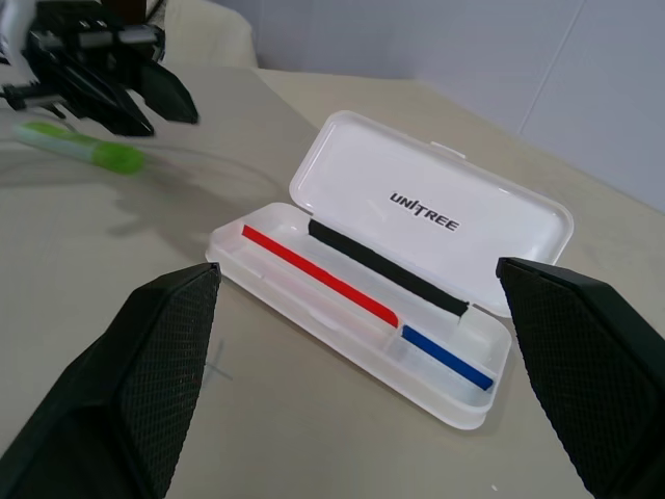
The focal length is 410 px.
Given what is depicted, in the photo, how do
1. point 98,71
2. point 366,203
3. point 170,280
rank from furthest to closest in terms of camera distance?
point 366,203 > point 98,71 > point 170,280

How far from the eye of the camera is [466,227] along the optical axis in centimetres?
28.6

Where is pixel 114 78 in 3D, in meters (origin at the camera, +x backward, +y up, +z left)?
(-0.266, 0.111, 0.138)

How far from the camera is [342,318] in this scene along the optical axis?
26.2 cm

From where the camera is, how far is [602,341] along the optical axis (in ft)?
0.214

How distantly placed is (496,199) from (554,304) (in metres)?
0.221

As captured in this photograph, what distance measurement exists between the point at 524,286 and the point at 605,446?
35 mm

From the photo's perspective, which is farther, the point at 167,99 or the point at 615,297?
the point at 167,99

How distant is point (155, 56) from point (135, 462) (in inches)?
11.00

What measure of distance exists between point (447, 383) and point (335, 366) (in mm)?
67

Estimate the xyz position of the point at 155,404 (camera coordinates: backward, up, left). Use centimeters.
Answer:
(-6.5, -2.5, 2.7)

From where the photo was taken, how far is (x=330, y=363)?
24.0 cm

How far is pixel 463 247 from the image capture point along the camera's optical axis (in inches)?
11.21

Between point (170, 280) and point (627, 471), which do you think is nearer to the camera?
point (627, 471)

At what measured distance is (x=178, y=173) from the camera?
1.252 ft

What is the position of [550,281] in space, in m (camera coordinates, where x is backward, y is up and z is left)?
(-0.081, -0.006, -0.045)

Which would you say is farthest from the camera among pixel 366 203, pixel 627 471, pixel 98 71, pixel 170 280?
pixel 366 203

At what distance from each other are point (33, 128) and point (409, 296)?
1.135 feet

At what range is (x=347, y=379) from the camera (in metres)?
0.233

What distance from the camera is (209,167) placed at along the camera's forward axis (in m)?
0.401

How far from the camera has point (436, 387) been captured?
23.6 cm

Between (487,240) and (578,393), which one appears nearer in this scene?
(578,393)

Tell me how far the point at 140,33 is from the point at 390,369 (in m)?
0.259
